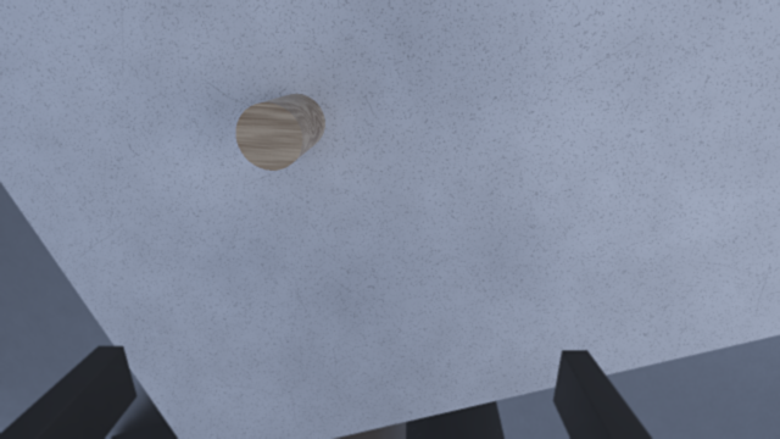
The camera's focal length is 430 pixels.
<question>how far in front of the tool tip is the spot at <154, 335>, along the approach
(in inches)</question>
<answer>6 inches</answer>
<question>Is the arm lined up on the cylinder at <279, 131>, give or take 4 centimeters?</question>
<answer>No</answer>
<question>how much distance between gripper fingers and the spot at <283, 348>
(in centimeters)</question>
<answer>21 centimeters</answer>
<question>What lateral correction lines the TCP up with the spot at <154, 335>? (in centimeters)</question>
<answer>16 centimeters to the left</answer>
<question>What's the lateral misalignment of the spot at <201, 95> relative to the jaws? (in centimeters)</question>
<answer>10 centimeters to the left</answer>
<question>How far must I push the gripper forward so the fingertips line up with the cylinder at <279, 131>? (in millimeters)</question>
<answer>107 millimeters</answer>
